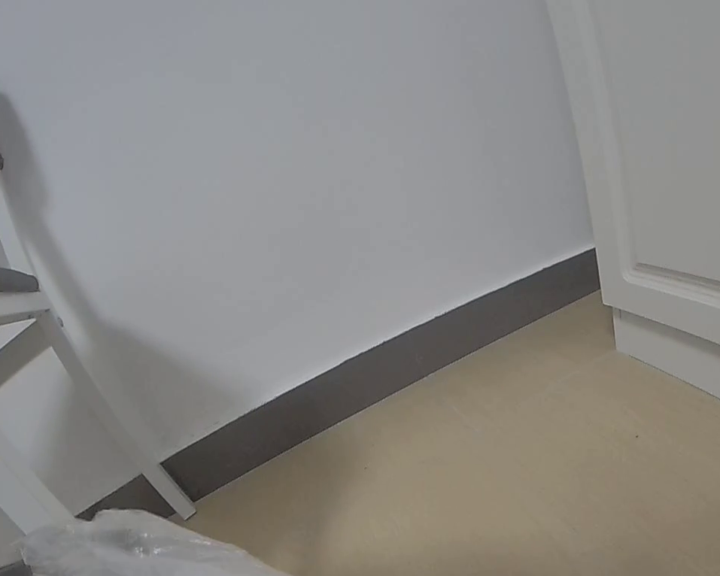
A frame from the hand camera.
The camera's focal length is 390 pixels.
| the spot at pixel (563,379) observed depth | 50.3 centimetres. |
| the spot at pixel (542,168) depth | 66.4 centimetres. |
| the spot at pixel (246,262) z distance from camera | 59.6 centimetres. |
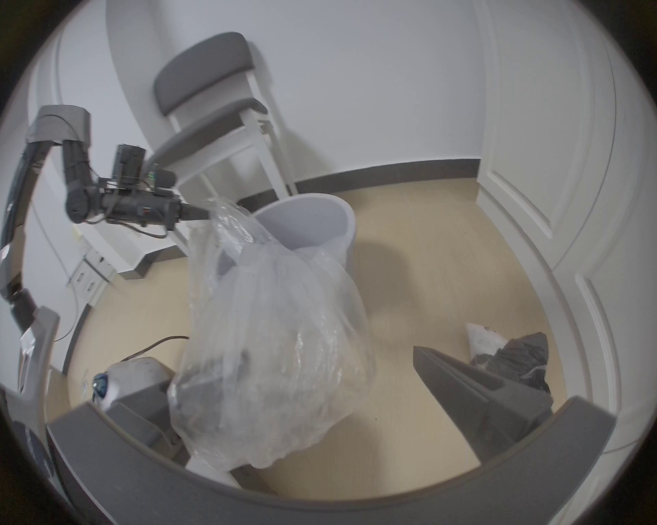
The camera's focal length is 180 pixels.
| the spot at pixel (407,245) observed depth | 48.4 centimetres. |
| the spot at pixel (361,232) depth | 57.0 centimetres. |
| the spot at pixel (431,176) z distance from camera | 67.0 centimetres. |
